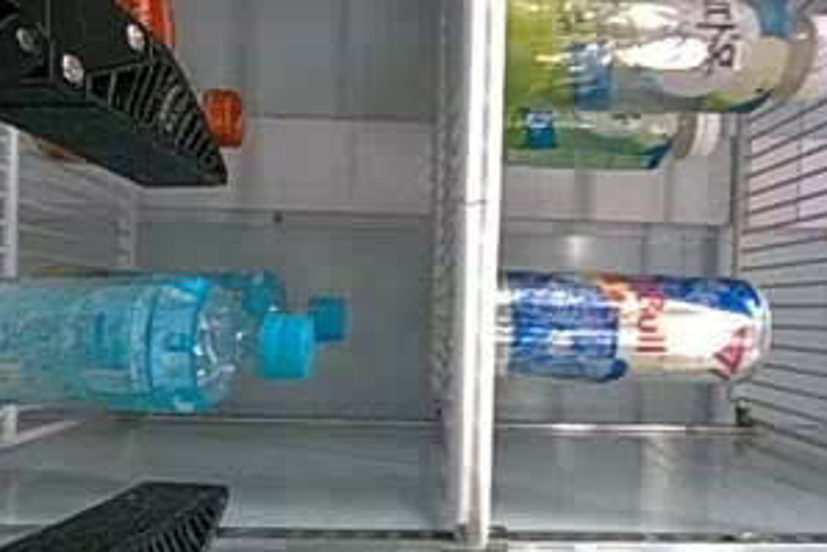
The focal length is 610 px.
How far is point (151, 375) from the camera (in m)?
0.26
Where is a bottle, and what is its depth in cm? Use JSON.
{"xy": [592, 328], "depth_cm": 26.5}
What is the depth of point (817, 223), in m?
0.55
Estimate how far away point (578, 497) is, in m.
0.33
